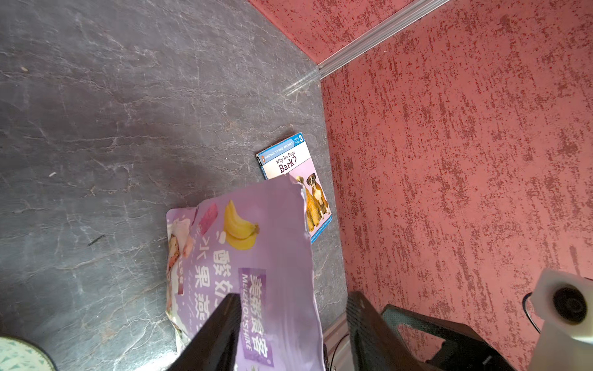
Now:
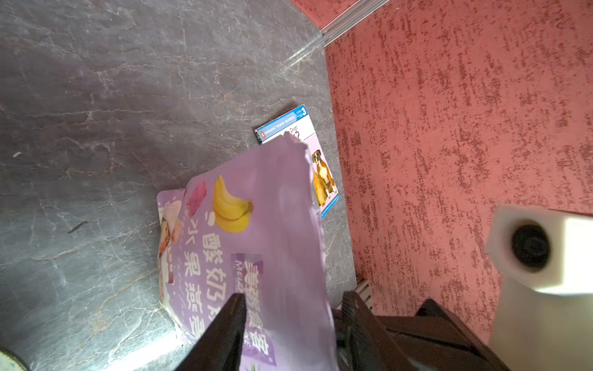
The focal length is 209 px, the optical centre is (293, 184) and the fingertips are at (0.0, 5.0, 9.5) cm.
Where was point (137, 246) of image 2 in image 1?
[146, 260]
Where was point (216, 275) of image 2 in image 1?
[224, 286]
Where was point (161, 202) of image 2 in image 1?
[170, 219]
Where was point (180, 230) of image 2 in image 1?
[192, 246]
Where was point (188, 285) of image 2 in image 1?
[197, 296]
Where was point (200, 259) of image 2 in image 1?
[210, 273]
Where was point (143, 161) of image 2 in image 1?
[156, 181]
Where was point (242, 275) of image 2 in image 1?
[248, 286]
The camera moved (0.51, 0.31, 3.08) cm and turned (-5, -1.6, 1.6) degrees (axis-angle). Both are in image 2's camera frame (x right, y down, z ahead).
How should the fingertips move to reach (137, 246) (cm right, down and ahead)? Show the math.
In image 1: (146, 260)
Lens distortion: small
Without the rotation = (146, 260) rotated by (5, 1.6, -1.6) degrees = (160, 243)
Shift in x = 160 − 137 = 23 px
Pixels from centre = 160 − 293 = -133 px
Depth = (focal length × move right − pixels from centre × move ahead) / shift = (209 × 0.51 − (-133) × 3.08) / 23 = (106.59 − (-409.64)) / 23 = 516.23 / 23 = 22.4 cm
Right of the camera ≈ -16.8 cm
Down from the camera ≈ 6.3 cm
Offset = (right, down, depth) − fingertips = (-16.8, 6.3, 22.4) − (0.0, 5.0, 9.5) = (-16.8, 1.3, 12.9) cm
Between the fingers? no
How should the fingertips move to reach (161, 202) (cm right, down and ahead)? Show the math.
In image 1: (170, 219)
Lens distortion: small
Without the rotation = (170, 219) rotated by (5, 1.6, -1.6) degrees = (180, 203)
Shift in x = 180 − 161 = 19 px
Pixels from centre = 180 − 293 = -113 px
Depth = (focal length × move right − pixels from centre × move ahead) / shift = (209 × 0.51 − (-113) × 3.08) / 19 = (106.59 − (-348.04)) / 19 = 454.63 / 19 = 23.9 cm
Right of the camera ≈ -15.2 cm
Down from the camera ≈ 1.9 cm
Offset = (right, down, depth) − fingertips = (-15.2, 1.9, 23.9) − (0.0, 5.0, 9.5) = (-15.2, -3.1, 14.4) cm
Between the fingers? no
